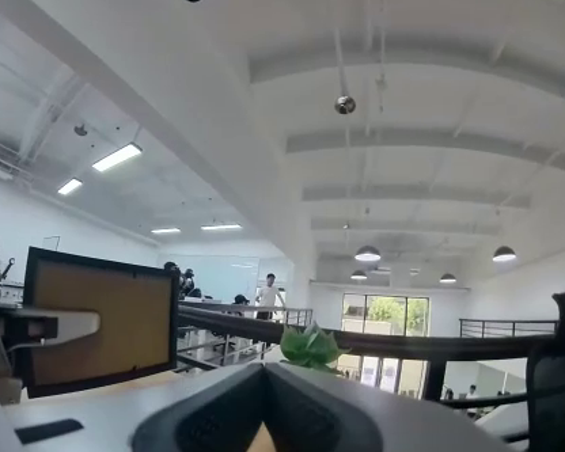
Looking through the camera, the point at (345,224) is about 5.46 m away.
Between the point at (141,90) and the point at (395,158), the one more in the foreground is the point at (141,90).
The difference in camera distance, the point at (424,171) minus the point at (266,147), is 0.58 m.
